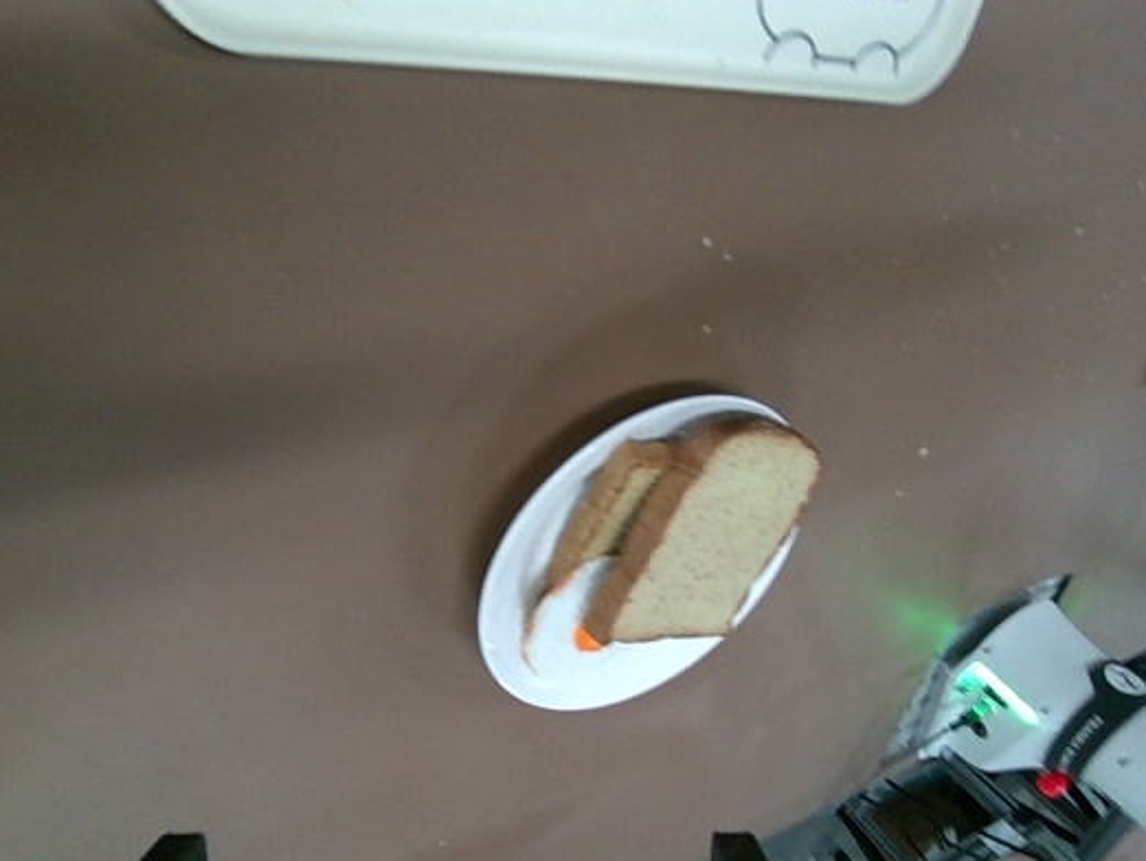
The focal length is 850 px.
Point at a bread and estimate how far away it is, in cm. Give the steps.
Location: (716, 517)
Opposite edges: (646, 640), (773, 422)
Size in the image = sqrt((773 - 646)^2 + (640 - 422)^2) = 252 px
Real size: about 13.9 cm
Distance = focal length * real size / size in the image = 850 * 13.9 / 252 = 46.9 cm
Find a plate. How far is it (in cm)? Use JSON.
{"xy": [620, 673], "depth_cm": 53.3}
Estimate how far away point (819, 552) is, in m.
0.615
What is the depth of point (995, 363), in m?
0.585
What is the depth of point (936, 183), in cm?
46.1
